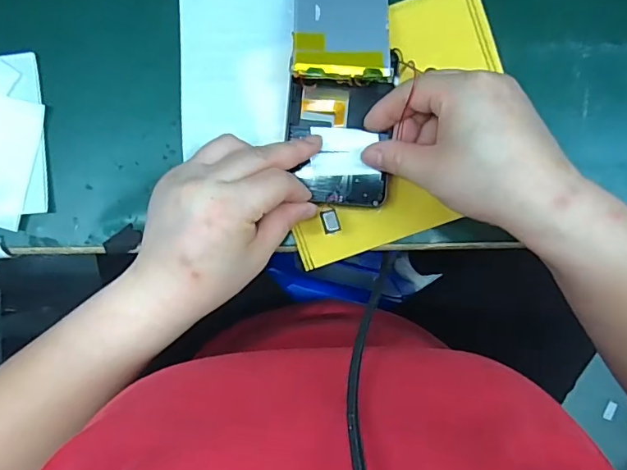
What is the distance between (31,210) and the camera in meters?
0.33

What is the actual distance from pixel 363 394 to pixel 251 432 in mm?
54

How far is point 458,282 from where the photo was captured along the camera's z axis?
20.84 inches

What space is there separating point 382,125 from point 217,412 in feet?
0.66

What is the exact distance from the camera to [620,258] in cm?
24.5

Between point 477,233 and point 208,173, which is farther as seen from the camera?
point 477,233

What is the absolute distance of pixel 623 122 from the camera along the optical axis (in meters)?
0.34

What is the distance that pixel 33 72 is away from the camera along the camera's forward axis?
33.1cm

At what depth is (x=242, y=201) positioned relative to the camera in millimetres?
262

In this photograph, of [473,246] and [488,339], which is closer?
[473,246]

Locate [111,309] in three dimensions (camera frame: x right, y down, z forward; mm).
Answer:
(-125, 47, 288)

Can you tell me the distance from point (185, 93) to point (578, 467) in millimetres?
310

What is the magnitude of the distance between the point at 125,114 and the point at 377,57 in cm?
17.7

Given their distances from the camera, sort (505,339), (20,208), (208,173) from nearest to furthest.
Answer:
(208,173), (20,208), (505,339)

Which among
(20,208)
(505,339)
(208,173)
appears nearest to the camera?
(208,173)

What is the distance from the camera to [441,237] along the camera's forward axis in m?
0.33

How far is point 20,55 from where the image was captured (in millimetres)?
330

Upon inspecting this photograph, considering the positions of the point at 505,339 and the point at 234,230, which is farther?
the point at 505,339

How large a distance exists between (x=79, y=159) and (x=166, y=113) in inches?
2.77

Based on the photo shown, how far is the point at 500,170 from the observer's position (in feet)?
0.80

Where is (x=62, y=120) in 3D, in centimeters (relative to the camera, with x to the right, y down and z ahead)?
(-17.6, -7.9, 33.2)

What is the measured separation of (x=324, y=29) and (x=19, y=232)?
0.825 feet

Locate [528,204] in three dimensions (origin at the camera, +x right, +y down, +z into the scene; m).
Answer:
(0.111, -0.015, 0.244)
